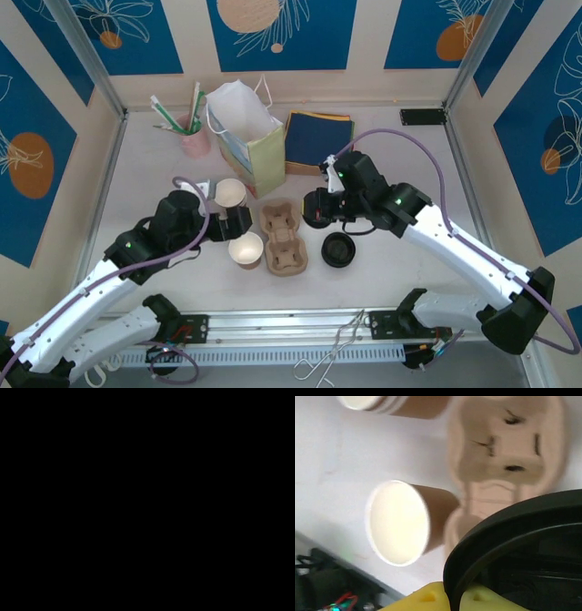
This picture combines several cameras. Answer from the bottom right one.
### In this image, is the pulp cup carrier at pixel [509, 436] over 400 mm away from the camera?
No.

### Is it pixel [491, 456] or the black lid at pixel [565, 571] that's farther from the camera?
Pixel [491, 456].

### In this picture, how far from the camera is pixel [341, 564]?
Approx. 497 mm.

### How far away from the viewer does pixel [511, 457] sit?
Approx. 273 mm.

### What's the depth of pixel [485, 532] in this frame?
Approx. 73 mm.

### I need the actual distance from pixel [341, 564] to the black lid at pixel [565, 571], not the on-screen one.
Approx. 469 mm.

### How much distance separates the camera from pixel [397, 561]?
Approx. 288 mm.

